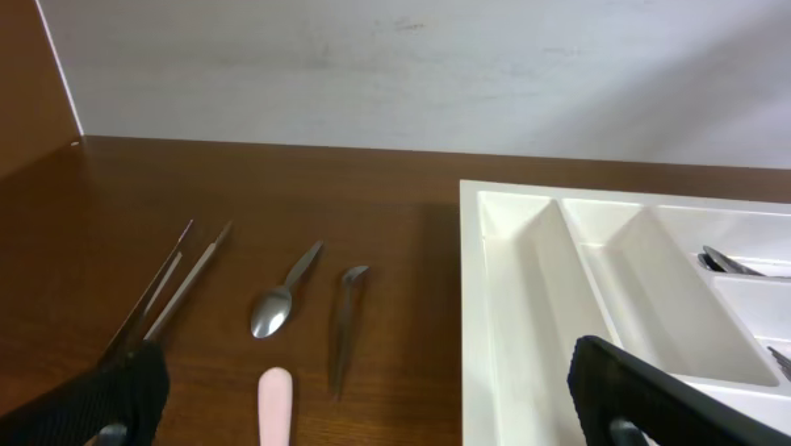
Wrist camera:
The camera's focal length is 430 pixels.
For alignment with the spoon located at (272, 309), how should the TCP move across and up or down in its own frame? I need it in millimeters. Move the gripper 78 millimeters left and 146 millimeters down.
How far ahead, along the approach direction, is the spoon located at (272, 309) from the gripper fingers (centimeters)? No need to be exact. 20 centimeters ahead.
